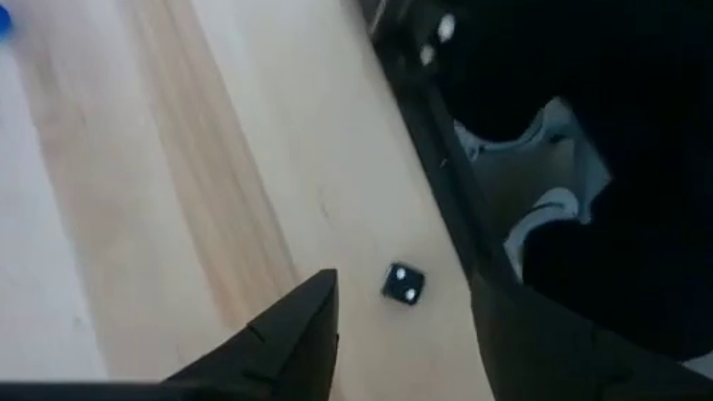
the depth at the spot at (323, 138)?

Close to 0.19 m.

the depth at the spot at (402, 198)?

Close to 0.19 m.

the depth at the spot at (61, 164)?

Close to 0.18 m.

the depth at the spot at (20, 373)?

Close to 0.16 m.

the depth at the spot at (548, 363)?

Close to 0.07 m.

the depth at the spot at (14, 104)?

Close to 0.18 m.

